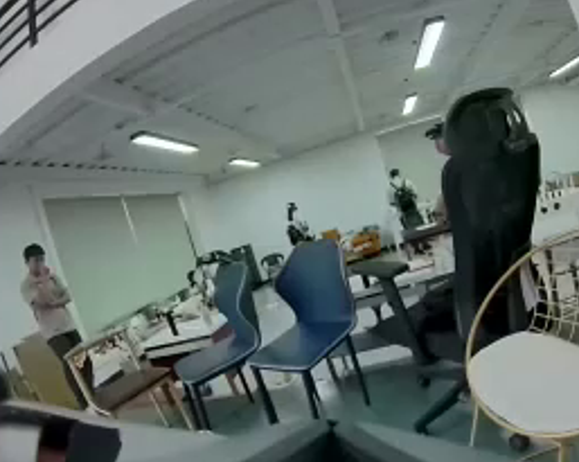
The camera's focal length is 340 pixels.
Q1. Let me know the depth of the surface at x=219, y=59. A rough figure will do. Don't use digits.
A1. two hundred eighty-five centimetres

Q2. nearer the camera? the surface at x=239, y=357 or the surface at x=523, y=370
A2. the surface at x=523, y=370

Q3. Which of the two, the surface at x=79, y=312 or the surface at x=438, y=332, is further from the camera?
A3. the surface at x=79, y=312

Q4. Distance of the surface at x=314, y=174 from camera < 800 centimetres? (yes/no)
A4. yes

Q5. How far are the surface at x=79, y=312 and the surface at x=523, y=370 from each other? A rough figure will do. Don't use digits.
A5. four hundred forty-eight centimetres

Q6. Estimate depth: the surface at x=230, y=185. A rough figure will do. Don't use digits.
A6. five hundred forty-seven centimetres

Q7. Give an estimate of the distance between the surface at x=314, y=174 and the surface at x=219, y=59. A rough figure will do. Don't use digits.
A7. two hundred sixty centimetres

